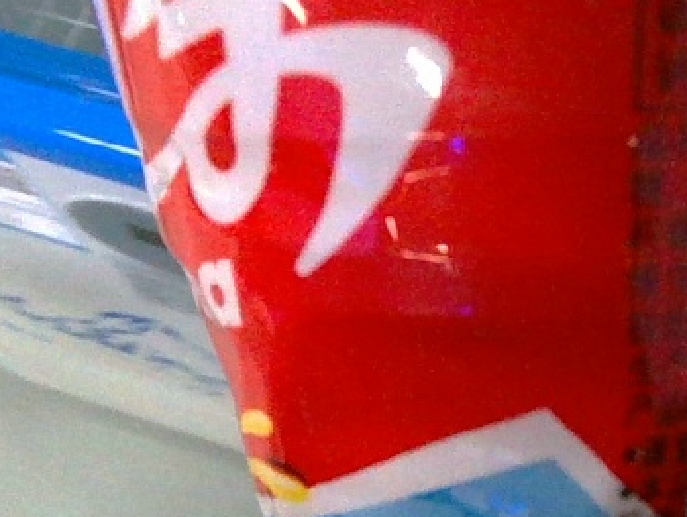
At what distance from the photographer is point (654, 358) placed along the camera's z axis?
0.168ft

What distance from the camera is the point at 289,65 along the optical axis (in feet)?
0.170

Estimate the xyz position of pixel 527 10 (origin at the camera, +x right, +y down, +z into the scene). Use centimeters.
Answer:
(1.1, -1.5, 4.6)

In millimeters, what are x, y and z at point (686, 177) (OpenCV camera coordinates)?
(22, -5, 48)

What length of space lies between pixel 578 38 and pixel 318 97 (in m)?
0.017

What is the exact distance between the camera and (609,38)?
0.150 ft

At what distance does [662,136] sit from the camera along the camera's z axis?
4.7 cm

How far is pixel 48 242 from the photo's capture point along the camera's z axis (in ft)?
1.234

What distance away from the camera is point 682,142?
4.8 centimetres

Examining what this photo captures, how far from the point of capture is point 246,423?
64 mm

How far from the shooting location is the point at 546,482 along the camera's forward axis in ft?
0.173

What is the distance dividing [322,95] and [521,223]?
0.015 metres

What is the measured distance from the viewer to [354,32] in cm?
4.9

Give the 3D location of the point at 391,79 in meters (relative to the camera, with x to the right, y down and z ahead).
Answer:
(0.003, -0.011, 0.049)
